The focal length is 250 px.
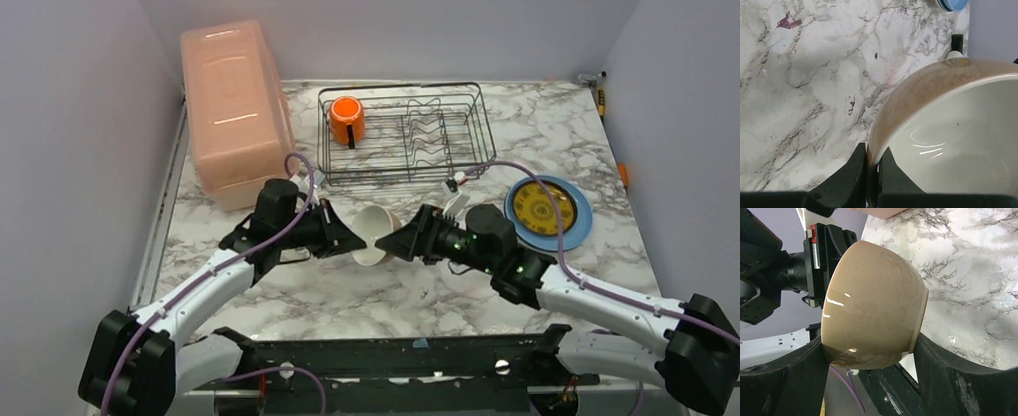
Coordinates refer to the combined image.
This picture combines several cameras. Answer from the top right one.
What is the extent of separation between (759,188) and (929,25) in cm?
40.3

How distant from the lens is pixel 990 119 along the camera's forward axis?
0.536 feet

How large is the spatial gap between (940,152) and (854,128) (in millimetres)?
187

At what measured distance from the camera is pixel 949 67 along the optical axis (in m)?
0.12

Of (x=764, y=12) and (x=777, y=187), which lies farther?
(x=777, y=187)

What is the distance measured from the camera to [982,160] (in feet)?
0.56

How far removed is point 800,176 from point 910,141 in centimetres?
16.8

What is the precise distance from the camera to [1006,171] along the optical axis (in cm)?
16.5

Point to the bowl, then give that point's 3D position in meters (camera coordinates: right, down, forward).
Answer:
(979, 140), at (0.070, 0.025, 0.171)

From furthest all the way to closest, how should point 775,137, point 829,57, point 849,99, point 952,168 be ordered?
1. point 849,99
2. point 829,57
3. point 775,137
4. point 952,168

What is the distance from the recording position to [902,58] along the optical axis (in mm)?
425

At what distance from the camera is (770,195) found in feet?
0.11

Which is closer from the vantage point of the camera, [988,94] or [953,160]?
[988,94]

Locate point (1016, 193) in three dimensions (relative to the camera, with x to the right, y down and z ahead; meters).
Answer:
(0.090, 0.059, 0.158)

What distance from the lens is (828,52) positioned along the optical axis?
0.28 meters

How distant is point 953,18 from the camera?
0.59 meters

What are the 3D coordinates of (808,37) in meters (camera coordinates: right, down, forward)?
(-0.071, -0.067, 0.257)

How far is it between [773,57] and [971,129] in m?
0.18
